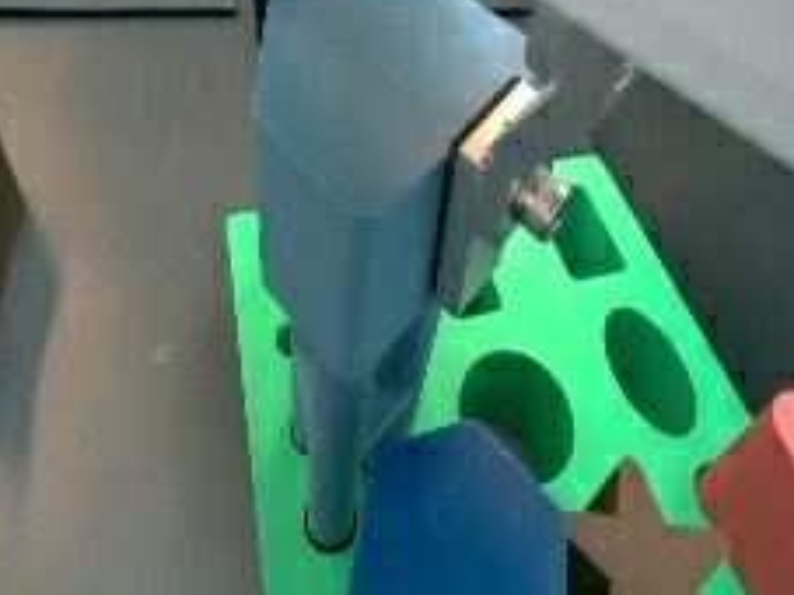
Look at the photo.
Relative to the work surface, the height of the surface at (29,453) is 0.0 cm.
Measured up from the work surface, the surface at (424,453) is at 15.1 cm.
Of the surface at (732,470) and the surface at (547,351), the surface at (732,470) is higher.
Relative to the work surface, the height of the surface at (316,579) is 5.0 cm.
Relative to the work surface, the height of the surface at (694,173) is 5.3 cm.
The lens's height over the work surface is 26.7 cm.
